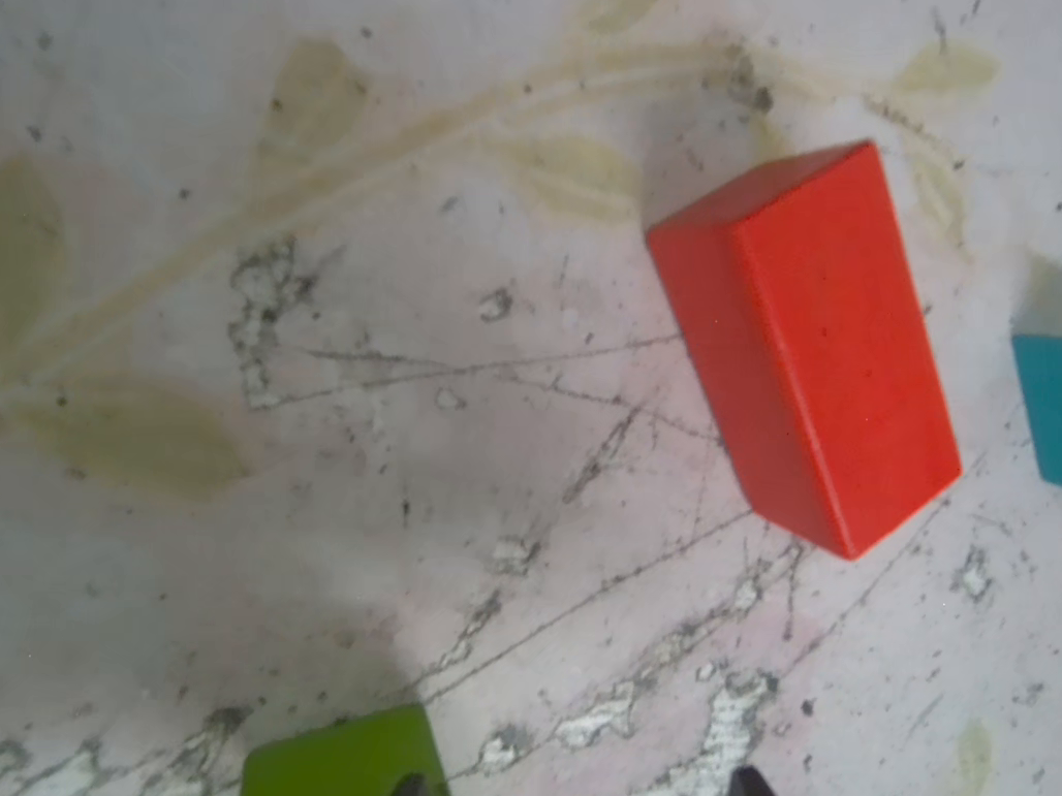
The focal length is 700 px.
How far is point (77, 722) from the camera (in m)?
0.106
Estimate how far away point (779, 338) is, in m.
0.108
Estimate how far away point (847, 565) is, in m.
0.161
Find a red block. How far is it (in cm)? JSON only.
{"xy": [784, 273], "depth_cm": 10.6}
